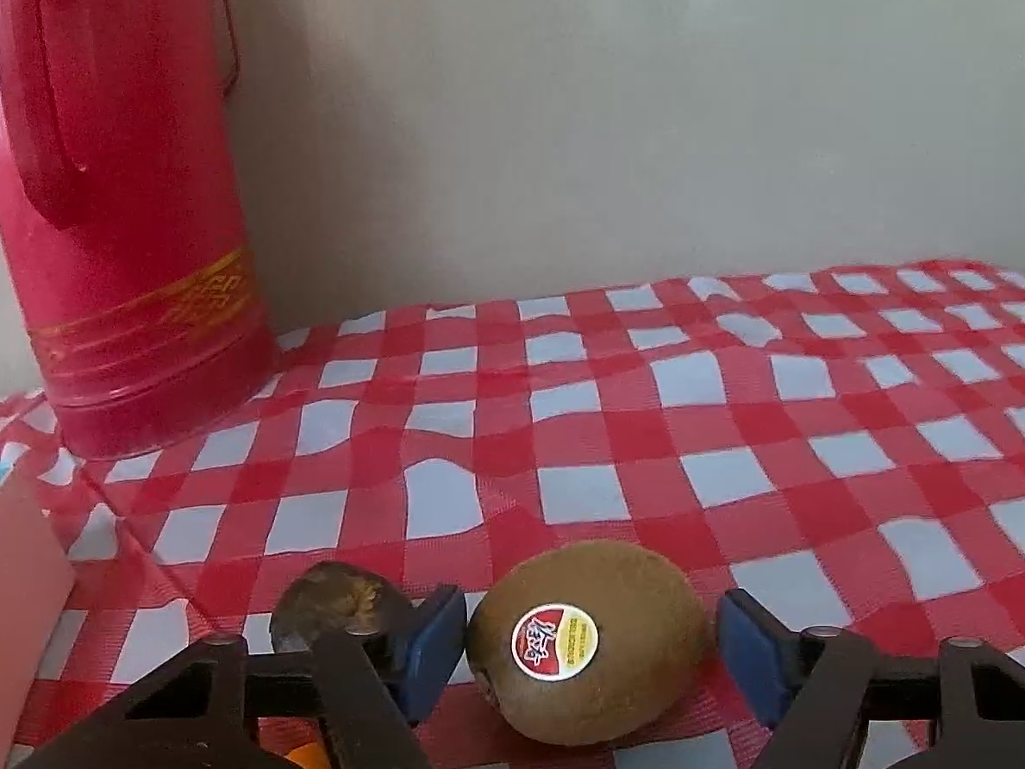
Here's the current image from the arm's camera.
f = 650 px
grip width for the brown kiwi at x=639, y=599: 2in
the red-and-white checked cloth z-depth: 10in
the brown kiwi at x=639, y=599 depth from viewpoint: 6in
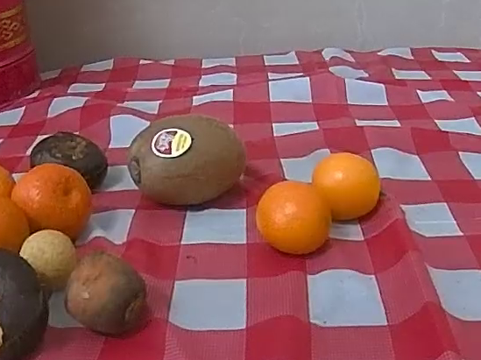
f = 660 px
the brown kiwi at x=184, y=161 z-depth: 12in
